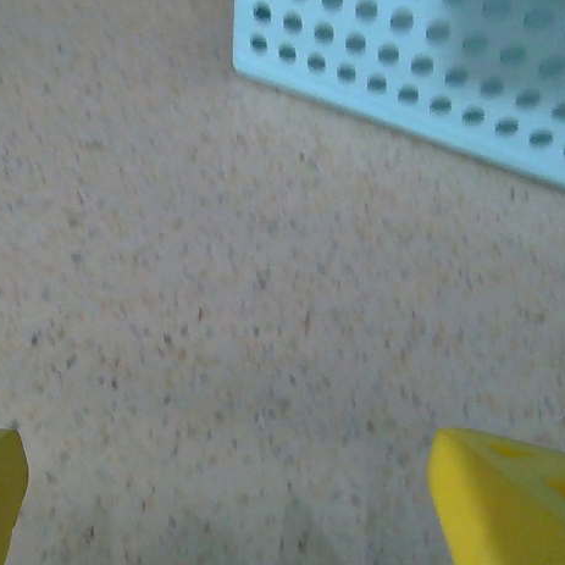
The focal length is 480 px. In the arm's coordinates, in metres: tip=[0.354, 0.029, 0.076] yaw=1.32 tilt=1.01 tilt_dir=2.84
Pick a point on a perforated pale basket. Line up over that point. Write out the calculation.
Perforated pale basket: pixel (437, 53)
Spot straight below the gripper: (208, 497)
Gap right in the picture ~ 0.090 m
Gap up in the picture ~ 0.159 m
Picture right, in the arm's axes = (cos(yaw), sin(yaw)) = (cos(1.32), sin(1.32)) = (0.248, 0.969)
Picture up, in the arm's axes = (-sin(yaw), cos(yaw)) = (-0.969, 0.248)
Move = gap right * picture right + gap up * picture up = 0.090 * (0.248, 0.969) + 0.159 * (-0.969, 0.248) = (-0.132, 0.127) m
Goal = tip + move = (0.354, 0.029) + (-0.132, 0.127) = (0.222, 0.156) m
Distance to move = sqrt((-0.132)**2 + 0.127**2) = 0.183 m
Lined up to begin with (within 0.02 m)? 0.183 >= 0.02, so no
